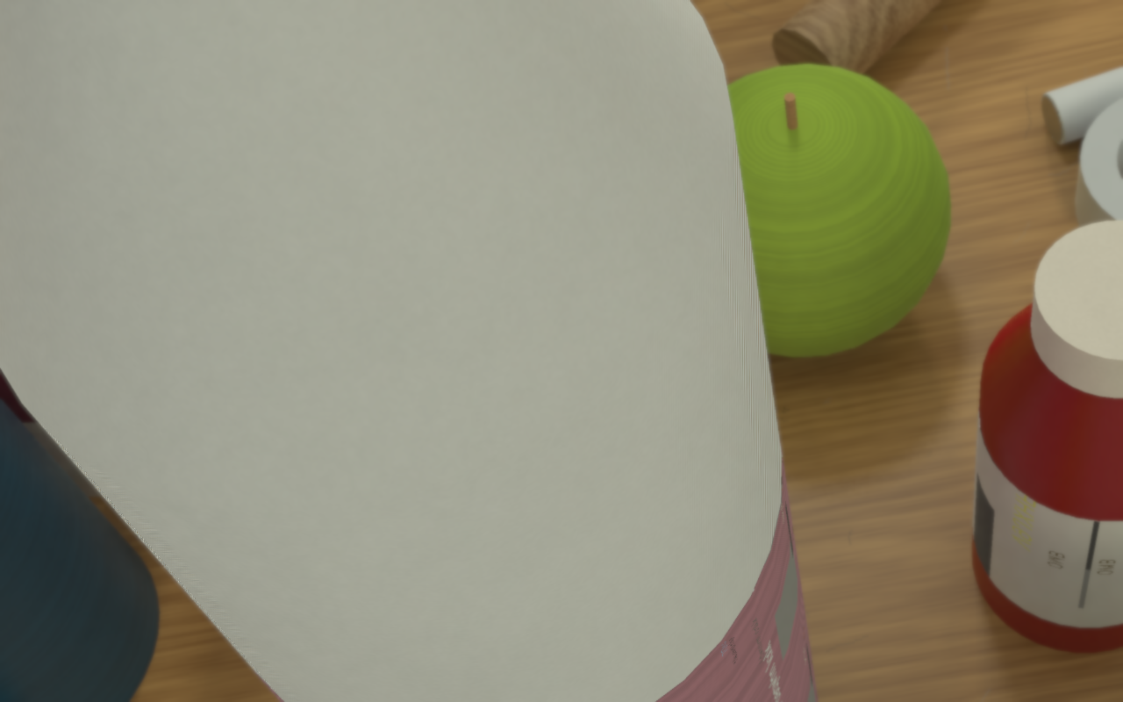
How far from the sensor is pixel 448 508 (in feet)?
0.574

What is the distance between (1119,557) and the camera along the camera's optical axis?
1.132ft

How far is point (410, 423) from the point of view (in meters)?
0.167

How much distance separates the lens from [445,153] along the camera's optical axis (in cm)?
15.7

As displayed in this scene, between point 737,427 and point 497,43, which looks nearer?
point 497,43

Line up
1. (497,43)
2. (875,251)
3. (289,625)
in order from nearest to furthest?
(497,43) < (289,625) < (875,251)

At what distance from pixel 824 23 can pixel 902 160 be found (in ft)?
0.272

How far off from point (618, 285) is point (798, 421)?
0.267 meters

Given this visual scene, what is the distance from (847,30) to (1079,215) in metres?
0.080

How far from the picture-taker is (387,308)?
16.1cm

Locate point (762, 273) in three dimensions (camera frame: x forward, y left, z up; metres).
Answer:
(0.396, -0.046, 0.018)

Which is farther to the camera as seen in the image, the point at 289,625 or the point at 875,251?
the point at 875,251

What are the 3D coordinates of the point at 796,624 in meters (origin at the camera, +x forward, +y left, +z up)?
(0.280, -0.038, -0.045)

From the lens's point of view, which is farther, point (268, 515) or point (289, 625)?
point (289, 625)

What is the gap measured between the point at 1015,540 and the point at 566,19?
0.735ft

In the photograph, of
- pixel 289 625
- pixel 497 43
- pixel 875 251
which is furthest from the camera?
pixel 875 251

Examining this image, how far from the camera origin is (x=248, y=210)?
0.155 metres

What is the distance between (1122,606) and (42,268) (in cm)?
26.8

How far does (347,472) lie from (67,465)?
29.4 cm

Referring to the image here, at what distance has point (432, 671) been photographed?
207 millimetres

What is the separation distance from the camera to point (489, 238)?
6.37 inches

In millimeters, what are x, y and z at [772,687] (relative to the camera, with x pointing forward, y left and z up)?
(272, -33, -53)

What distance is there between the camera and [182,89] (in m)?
0.150
